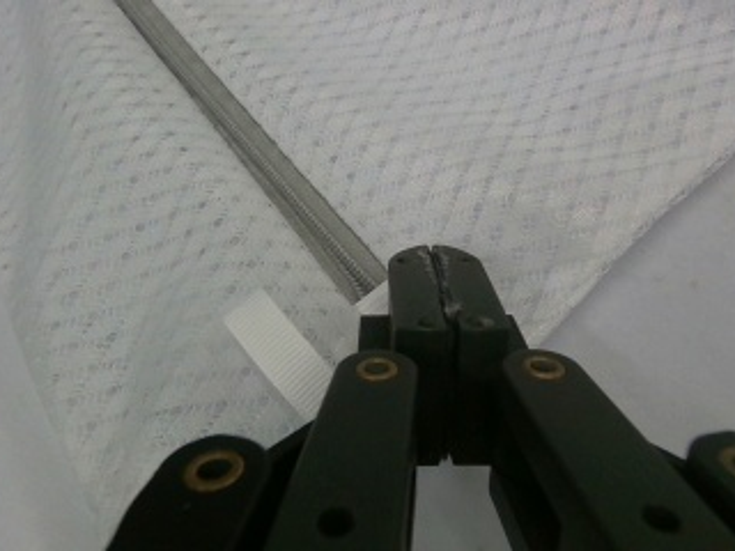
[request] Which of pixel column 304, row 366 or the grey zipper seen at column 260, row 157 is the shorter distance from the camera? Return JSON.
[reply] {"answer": "pixel column 304, row 366"}
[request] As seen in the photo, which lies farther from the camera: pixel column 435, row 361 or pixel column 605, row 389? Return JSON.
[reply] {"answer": "pixel column 605, row 389"}
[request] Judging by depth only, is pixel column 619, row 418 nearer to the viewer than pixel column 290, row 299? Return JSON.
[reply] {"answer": true}
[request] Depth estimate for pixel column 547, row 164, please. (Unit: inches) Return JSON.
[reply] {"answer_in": 4.8}
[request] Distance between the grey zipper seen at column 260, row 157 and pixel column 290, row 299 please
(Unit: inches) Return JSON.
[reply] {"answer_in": 2.3}
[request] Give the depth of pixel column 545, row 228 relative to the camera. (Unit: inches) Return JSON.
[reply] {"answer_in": 4.5}
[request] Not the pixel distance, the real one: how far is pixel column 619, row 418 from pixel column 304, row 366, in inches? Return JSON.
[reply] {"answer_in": 1.8}
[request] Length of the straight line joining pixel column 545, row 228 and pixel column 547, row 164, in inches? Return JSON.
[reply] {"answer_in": 0.8}
